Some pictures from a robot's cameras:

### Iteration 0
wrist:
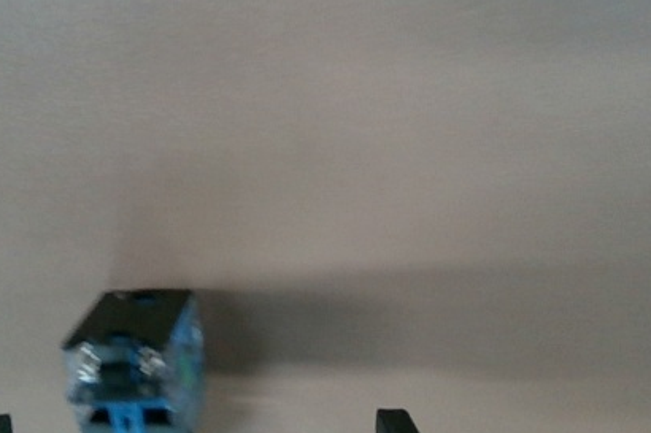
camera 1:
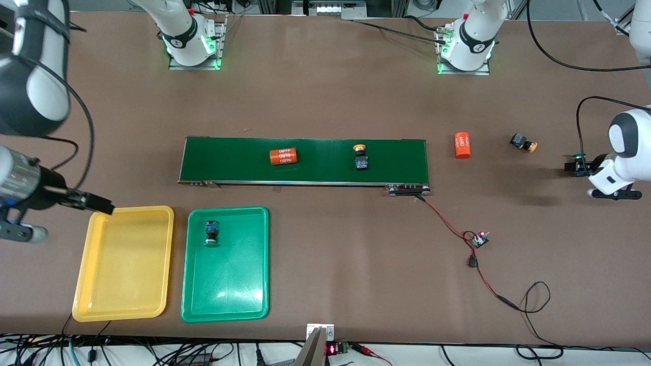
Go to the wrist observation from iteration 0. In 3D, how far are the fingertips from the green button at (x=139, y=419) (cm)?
1.8 cm.

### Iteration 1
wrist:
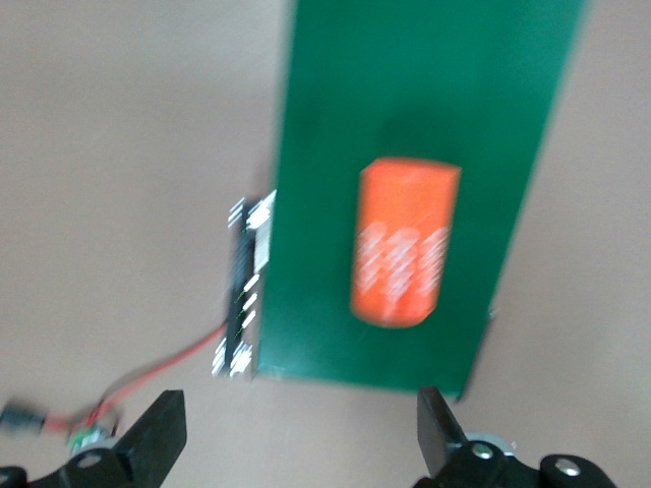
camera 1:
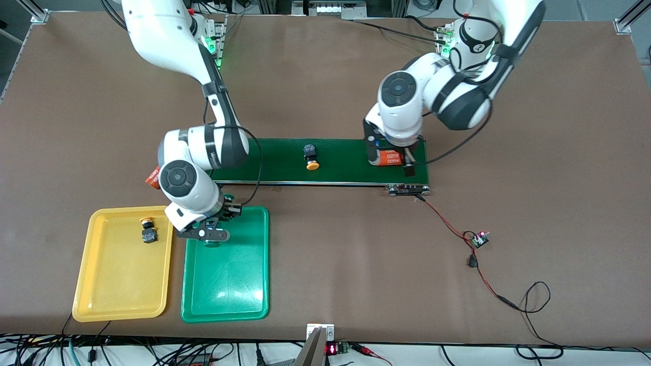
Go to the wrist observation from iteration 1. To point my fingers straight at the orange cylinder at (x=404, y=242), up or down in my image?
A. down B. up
B.
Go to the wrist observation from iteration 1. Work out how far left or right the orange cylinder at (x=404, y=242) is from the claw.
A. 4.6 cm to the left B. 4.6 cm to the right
B.
